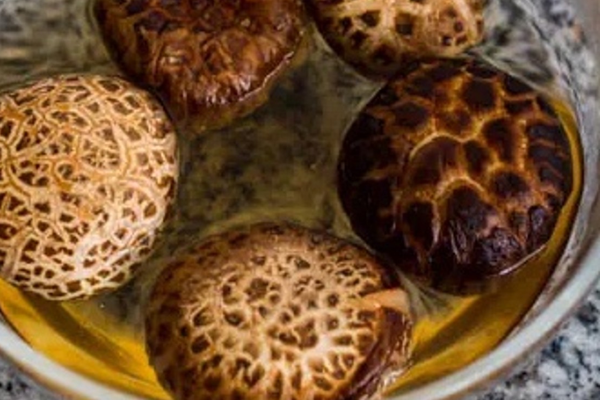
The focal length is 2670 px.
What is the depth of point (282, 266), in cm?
52.1
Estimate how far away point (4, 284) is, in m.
0.53
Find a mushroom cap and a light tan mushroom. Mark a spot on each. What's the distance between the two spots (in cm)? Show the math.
Mushroom cap: at (456, 172), depth: about 52.4 cm
Light tan mushroom: at (65, 183), depth: about 52.2 cm
Difference across the image: about 7.7 cm
Depth difference = 52.4 - 52.2 = 0.2 cm
Total distance = sqrt(difference across the image^2 + depth difference^2) = sqrt(7.7^2 + 0.2^2) = 7.7 cm
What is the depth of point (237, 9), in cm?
55.1
